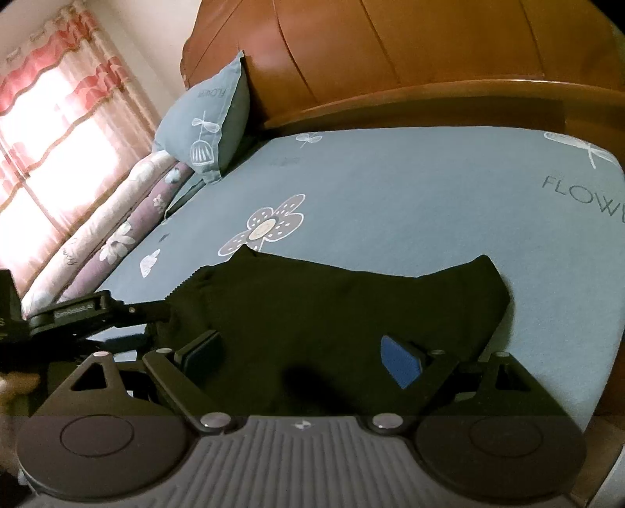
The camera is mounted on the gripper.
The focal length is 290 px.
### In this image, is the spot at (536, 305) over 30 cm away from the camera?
No.

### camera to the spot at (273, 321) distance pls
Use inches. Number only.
8.6

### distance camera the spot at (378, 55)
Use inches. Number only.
15.1

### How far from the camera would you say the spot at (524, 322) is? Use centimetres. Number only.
14.8

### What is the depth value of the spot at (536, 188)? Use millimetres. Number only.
211

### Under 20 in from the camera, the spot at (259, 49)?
No.

